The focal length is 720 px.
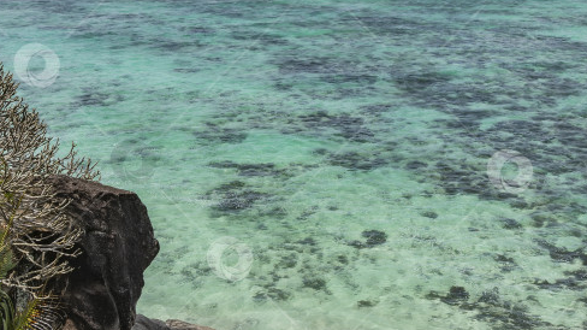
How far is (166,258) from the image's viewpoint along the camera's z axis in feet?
39.1

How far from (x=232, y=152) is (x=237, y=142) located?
2.38 feet

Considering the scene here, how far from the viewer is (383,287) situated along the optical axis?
10.9 m

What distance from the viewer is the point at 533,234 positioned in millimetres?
12593

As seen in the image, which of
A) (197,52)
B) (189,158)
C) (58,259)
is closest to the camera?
(58,259)

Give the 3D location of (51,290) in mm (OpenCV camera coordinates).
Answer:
(-2143, 1112, 6378)

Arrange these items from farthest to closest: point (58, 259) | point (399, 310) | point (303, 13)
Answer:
point (303, 13) > point (399, 310) > point (58, 259)

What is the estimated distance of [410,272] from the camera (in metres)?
11.4

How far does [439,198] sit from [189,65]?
14.1 meters

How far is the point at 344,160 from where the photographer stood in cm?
1650

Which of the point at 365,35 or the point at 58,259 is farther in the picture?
the point at 365,35

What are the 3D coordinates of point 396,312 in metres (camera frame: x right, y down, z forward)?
(1.46, 2.09, 10.18)

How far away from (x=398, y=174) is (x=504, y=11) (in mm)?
28212

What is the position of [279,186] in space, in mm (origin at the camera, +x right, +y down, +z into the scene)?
(-287, 440, 15019)

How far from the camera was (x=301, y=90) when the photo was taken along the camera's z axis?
889 inches

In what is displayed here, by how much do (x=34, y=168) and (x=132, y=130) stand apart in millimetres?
11812

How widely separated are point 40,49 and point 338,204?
60.2 ft

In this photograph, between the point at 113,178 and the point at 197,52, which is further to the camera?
the point at 197,52

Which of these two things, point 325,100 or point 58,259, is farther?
point 325,100

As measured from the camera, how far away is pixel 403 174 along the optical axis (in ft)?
51.4

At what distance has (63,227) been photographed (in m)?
6.52

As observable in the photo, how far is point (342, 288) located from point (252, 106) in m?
10.8

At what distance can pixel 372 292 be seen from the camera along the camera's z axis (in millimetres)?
10758
